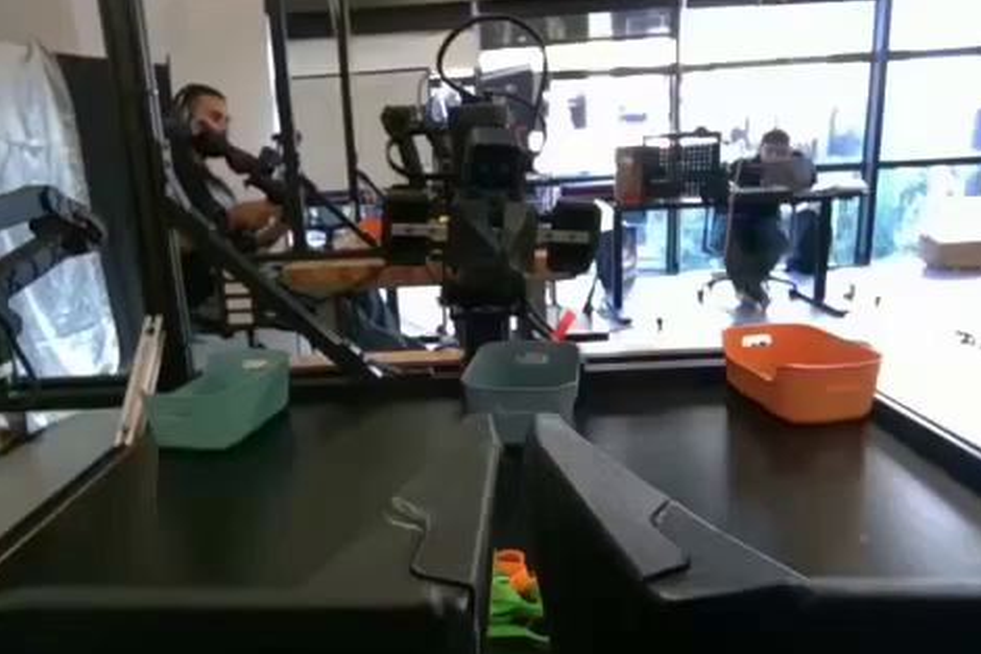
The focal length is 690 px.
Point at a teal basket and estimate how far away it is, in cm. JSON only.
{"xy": [216, 410], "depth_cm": 62.7}
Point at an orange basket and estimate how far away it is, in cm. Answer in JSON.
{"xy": [800, 370], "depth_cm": 60.8}
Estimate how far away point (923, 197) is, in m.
3.798
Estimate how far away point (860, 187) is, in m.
3.641
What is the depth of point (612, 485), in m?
0.079
